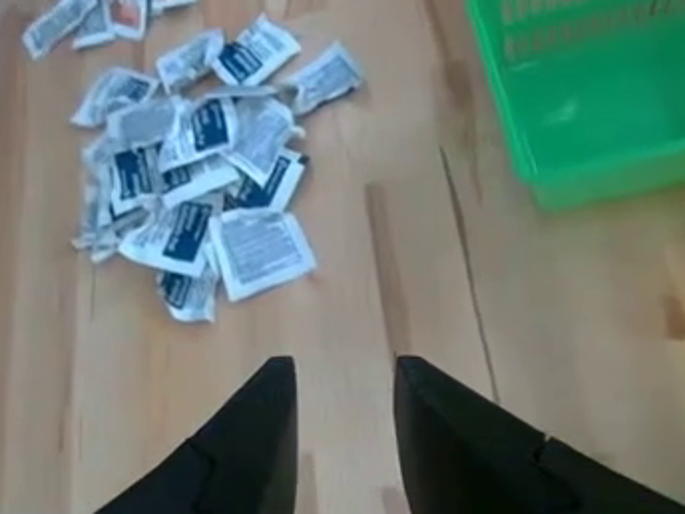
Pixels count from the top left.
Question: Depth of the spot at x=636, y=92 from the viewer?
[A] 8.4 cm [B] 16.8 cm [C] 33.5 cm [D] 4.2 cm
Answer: C

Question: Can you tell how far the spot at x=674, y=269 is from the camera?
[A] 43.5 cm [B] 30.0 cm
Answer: B

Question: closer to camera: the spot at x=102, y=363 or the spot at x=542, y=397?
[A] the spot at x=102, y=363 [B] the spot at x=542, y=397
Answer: B

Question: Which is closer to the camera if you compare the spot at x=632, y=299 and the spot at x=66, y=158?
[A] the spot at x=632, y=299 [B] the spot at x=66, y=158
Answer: A

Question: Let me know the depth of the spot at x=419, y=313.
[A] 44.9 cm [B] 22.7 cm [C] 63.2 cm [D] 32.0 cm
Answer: D

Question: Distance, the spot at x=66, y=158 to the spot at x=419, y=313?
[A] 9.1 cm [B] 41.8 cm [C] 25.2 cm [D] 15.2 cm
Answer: C

